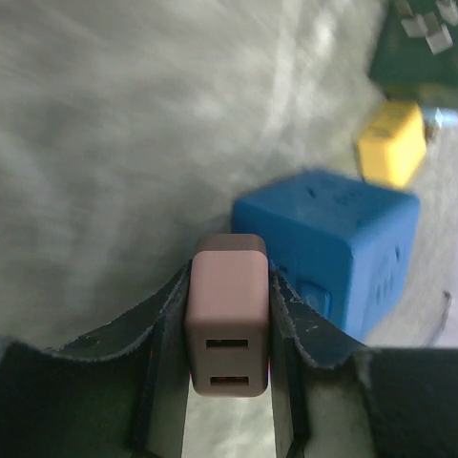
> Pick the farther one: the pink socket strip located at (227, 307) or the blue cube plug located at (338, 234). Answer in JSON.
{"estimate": "blue cube plug"}
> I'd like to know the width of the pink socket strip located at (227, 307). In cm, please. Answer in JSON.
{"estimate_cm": 2.4}
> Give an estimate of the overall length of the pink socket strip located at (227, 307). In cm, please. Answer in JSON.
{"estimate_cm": 5.5}
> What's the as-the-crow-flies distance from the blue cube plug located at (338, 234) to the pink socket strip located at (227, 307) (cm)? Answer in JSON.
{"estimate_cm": 4.8}
